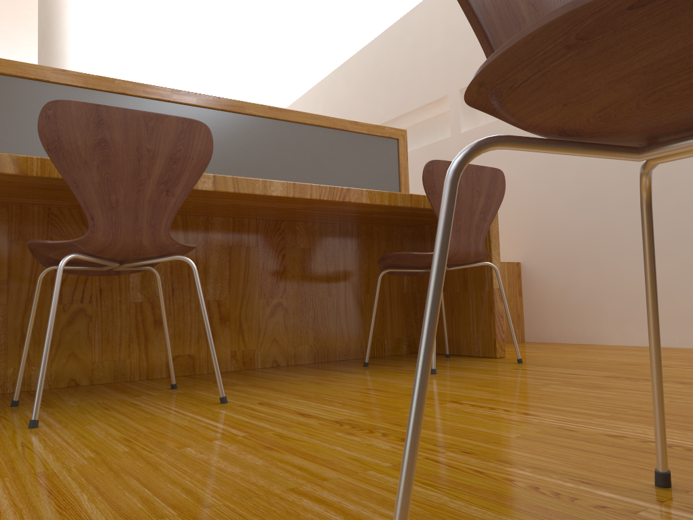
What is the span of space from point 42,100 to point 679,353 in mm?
2410

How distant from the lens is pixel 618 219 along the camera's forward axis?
2.71 m

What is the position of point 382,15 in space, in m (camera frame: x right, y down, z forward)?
(0.26, -1.78, 4.37)

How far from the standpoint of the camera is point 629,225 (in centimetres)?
266

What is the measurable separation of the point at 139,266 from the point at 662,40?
149 cm

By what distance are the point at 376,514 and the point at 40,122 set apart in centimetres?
108

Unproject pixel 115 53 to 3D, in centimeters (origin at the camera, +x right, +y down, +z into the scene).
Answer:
(-264, -235, 685)

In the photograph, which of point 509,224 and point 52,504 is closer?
point 52,504

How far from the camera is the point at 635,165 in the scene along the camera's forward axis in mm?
2644

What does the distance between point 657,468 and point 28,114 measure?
194 centimetres

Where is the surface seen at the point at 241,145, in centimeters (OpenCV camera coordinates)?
(-40, -44, 231)

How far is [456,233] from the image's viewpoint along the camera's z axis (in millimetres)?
2014

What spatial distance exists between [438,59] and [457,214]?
2016mm

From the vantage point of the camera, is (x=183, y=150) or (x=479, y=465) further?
(x=183, y=150)

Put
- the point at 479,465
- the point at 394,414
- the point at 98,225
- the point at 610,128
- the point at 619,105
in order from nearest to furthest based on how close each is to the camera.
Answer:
1. the point at 619,105
2. the point at 610,128
3. the point at 479,465
4. the point at 394,414
5. the point at 98,225

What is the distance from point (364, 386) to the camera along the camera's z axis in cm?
164

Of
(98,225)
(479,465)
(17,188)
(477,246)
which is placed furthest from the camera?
(477,246)

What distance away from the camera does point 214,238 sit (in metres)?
2.16

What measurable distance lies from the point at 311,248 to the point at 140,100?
0.83m

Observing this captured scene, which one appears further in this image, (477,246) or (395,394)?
(477,246)

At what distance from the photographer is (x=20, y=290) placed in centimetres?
180

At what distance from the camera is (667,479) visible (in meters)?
0.70

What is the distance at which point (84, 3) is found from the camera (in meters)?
4.73
